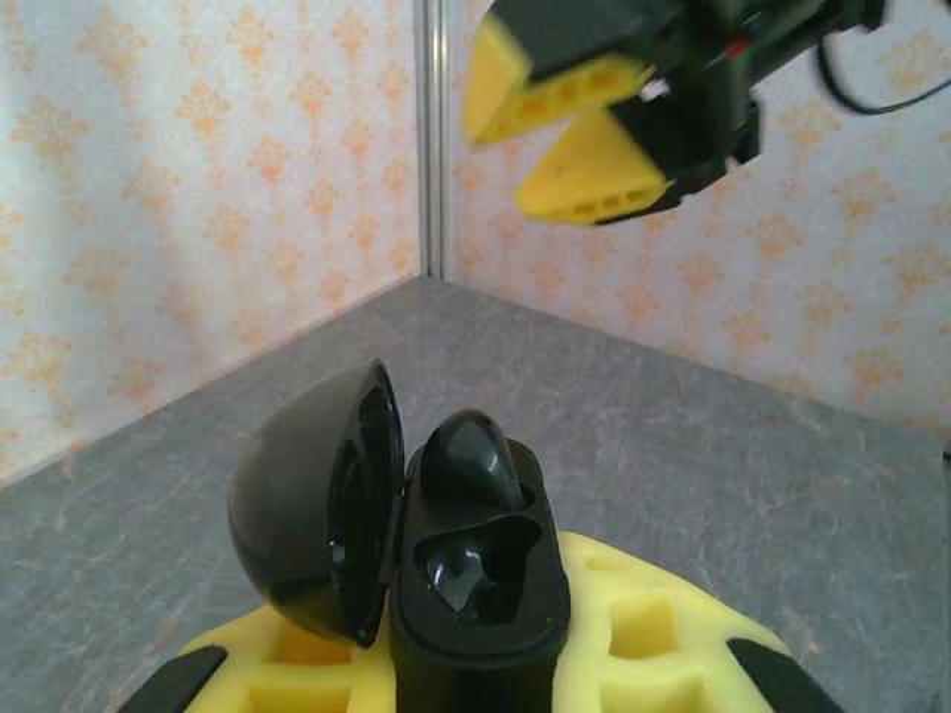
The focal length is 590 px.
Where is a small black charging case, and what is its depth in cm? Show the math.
Position in the image: (335, 526)
Edges: (253, 442), (568, 627)
Size in pixels = √((568 - 253)² + (627 - 442)²) = 365 px
True size ≈ 4.1 cm
Distance = focal length · true size / size in pixels = 590 · 4.1 / 365 = 6.6 cm
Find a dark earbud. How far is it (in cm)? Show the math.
Position in the image: (467, 467)
Edges: (470, 503), (484, 413)
Size in pixels = √((484 - 470)² + (503 - 413)²) = 91 px
True size ≈ 1.3 cm
Distance = focal length · true size / size in pixels = 590 · 1.3 / 91 = 8.4 cm
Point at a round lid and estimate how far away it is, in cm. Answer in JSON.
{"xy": [318, 479], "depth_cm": 6.2}
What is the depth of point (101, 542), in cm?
47.3
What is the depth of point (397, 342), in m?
0.755
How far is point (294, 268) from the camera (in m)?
0.747
